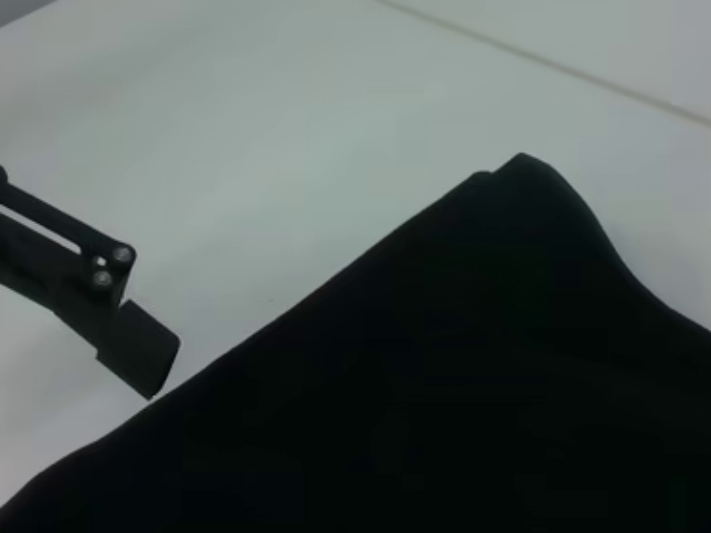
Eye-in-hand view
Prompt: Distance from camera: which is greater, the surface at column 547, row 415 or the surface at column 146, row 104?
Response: The surface at column 146, row 104.

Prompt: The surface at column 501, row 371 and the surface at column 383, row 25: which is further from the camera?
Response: The surface at column 383, row 25.

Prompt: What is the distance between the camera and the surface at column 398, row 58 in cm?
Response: Roughly 57.0 centimeters.

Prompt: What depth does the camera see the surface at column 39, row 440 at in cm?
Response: Roughly 41.5 centimeters.

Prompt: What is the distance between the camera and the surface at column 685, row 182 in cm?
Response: Roughly 44.8 centimeters.

